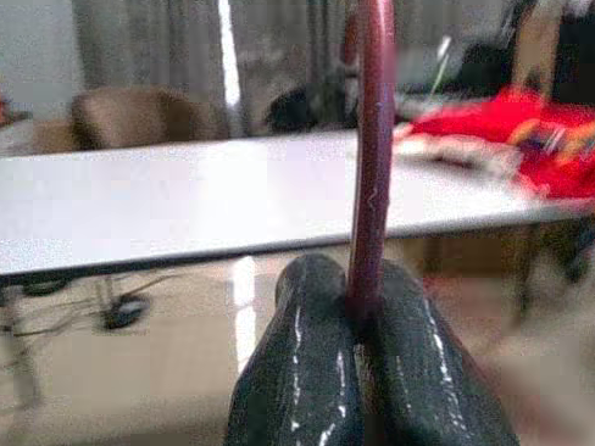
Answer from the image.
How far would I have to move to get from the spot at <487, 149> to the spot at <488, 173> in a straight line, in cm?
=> Roughly 5.6 cm.
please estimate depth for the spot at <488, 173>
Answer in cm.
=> Roughly 94.2 cm.
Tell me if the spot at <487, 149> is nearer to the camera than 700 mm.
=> No.
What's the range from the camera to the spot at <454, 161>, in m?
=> Roughly 1.024 m.
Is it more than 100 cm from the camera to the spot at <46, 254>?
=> No.
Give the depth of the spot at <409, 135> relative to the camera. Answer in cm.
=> Roughly 116.8 cm.
